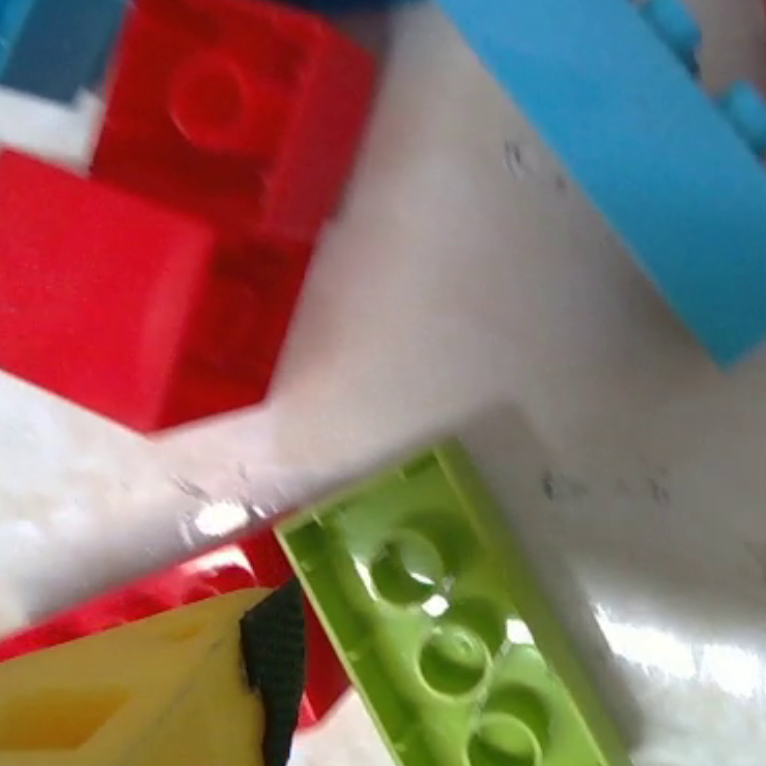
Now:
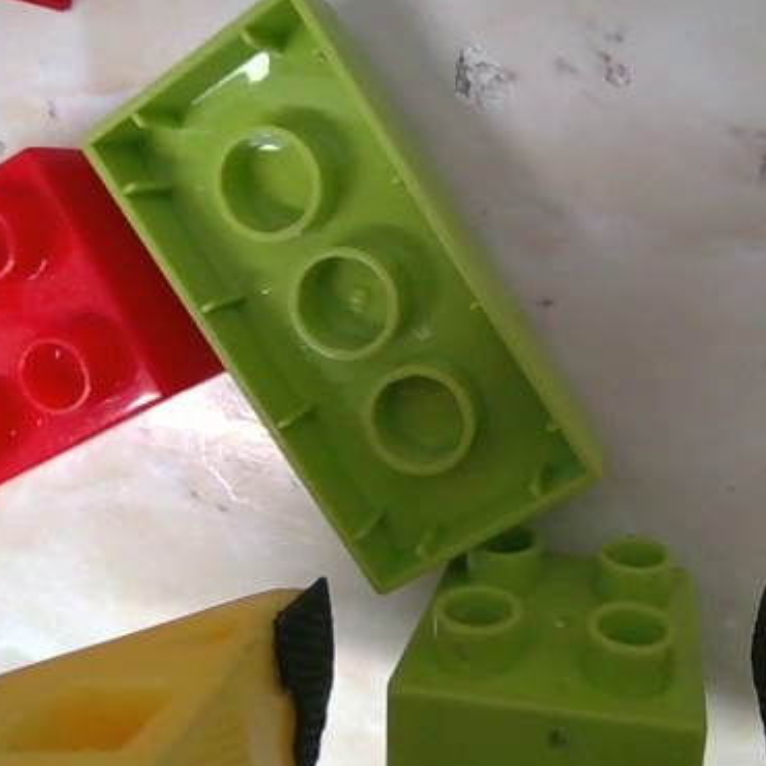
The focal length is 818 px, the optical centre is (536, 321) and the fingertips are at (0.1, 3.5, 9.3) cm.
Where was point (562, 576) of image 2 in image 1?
out of view
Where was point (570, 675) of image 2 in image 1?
out of view
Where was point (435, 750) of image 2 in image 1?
out of view
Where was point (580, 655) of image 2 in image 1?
out of view
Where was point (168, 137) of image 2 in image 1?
[338, 533]
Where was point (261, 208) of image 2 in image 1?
[397, 586]
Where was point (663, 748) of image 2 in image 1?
out of view
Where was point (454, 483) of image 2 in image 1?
out of view
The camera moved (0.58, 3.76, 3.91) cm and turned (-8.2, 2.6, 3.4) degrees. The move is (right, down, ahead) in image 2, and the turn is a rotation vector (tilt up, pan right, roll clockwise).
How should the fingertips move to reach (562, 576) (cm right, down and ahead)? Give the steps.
Same point in image 1: out of view, so can't triangulate
Depth: about 10.2 cm
Right of the camera = (x - centre x) * depth / focal length = (562 - 536) * 10.2 / 818 = 0.3 cm
Down from the camera = (y - centre y) * depth / focal length = (576 - 321) * 10.2 / 818 = 3.2 cm
Offset = (right, down, depth) - fingertips = (0.3, 3.2, 10.2) - (0.1, 3.5, 9.3) = (0.2, -0.3, 0.9) cm
Is that point where the fingertips would close? maybe
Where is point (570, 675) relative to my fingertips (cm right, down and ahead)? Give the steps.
Same point in image 1: out of view, so can't triangulate
Depth: about 8.4 cm
Right of the camera = (x - centre x) * depth / focal length = (570 - 536) * 8.4 / 818 = 0.3 cm
Down from the camera = (y - centre y) * depth / focal length = (675 - 321) * 8.4 / 818 = 3.6 cm
Offset = (right, down, depth) - fingertips = (0.3, 3.6, 8.4) - (0.1, 3.5, 9.3) = (0.2, 0.1, -0.9) cm
Is that point where the fingertips would close? yes
